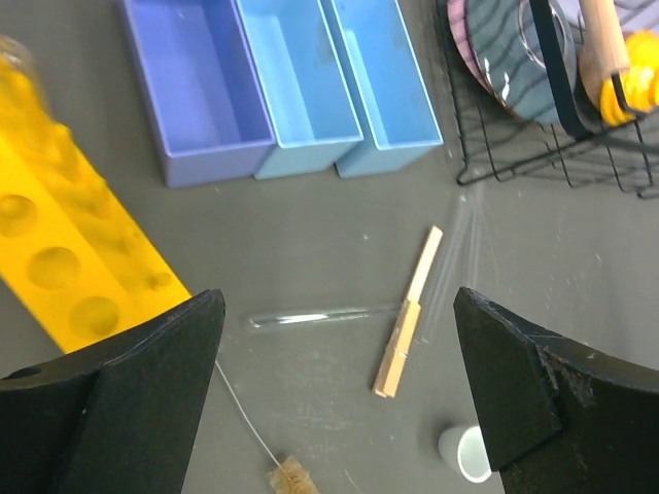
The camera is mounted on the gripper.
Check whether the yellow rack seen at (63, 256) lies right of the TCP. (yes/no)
No

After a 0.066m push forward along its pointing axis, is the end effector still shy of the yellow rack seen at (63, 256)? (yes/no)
No

